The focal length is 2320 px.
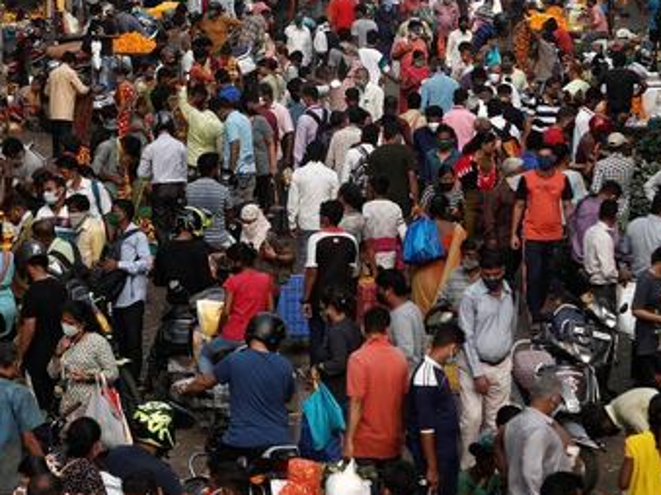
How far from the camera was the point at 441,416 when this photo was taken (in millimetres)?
12774

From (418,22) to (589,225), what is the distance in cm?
1339

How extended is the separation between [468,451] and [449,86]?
10226 mm

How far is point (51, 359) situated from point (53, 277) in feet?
2.39

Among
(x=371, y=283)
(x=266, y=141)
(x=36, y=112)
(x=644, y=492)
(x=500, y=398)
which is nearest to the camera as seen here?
(x=644, y=492)

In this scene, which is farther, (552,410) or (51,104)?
(51,104)

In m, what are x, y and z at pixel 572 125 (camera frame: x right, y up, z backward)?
(2.28, 1.15, -21.86)

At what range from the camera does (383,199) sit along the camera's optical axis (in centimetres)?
1745

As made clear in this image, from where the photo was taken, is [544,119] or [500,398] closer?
[500,398]

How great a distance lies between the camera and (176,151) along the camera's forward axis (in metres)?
19.5

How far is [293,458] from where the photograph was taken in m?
11.6

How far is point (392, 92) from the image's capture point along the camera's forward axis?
112 feet

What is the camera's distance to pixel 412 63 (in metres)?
25.6

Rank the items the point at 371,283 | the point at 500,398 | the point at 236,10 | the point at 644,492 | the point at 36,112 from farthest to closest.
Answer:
the point at 236,10 > the point at 36,112 > the point at 371,283 > the point at 500,398 > the point at 644,492

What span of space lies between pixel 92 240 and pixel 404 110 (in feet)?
27.3

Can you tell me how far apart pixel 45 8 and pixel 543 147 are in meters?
23.9

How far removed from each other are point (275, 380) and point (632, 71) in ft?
46.1

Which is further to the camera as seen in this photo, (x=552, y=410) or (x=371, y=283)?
(x=371, y=283)

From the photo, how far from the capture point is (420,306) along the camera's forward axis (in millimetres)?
16396

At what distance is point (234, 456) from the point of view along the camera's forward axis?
40.8 ft

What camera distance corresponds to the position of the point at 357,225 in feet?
56.8

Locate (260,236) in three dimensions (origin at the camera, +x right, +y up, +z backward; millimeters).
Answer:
(-549, 84, -18156)

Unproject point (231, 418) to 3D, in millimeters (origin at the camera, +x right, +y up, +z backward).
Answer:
(-549, -942, -12843)
